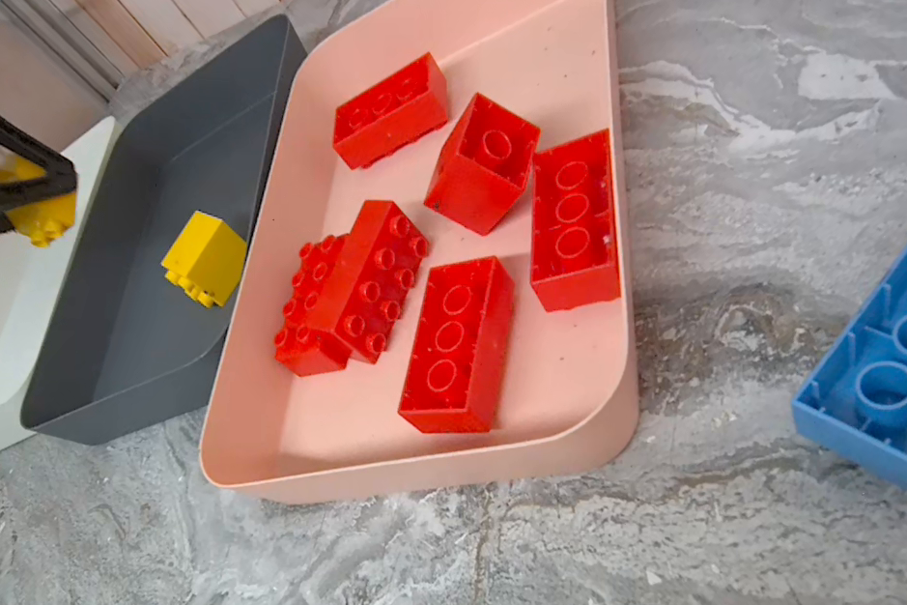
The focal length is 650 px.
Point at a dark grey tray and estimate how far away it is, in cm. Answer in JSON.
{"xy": [127, 361], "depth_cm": 43.6}
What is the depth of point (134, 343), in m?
0.442
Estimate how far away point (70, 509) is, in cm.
40.0
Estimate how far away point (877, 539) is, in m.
0.174
